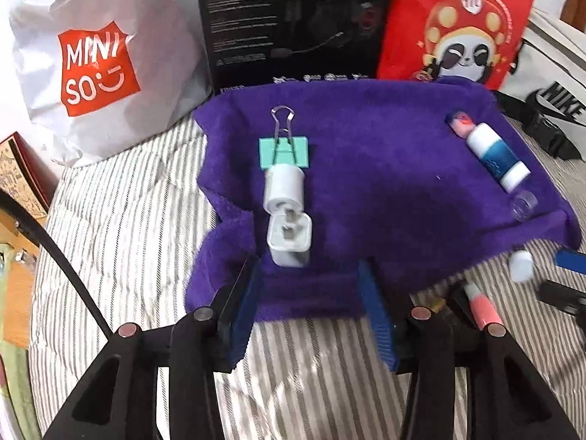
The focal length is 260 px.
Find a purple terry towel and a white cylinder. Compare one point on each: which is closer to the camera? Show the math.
Purple terry towel: pixel (396, 189), depth ≈ 22.4 cm
White cylinder: pixel (283, 191), depth ≈ 18.6 cm
Compare the depths: 18.6 < 22.4
Closer to the camera: white cylinder
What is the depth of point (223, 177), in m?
0.18
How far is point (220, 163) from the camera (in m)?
0.19
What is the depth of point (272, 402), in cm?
12.9
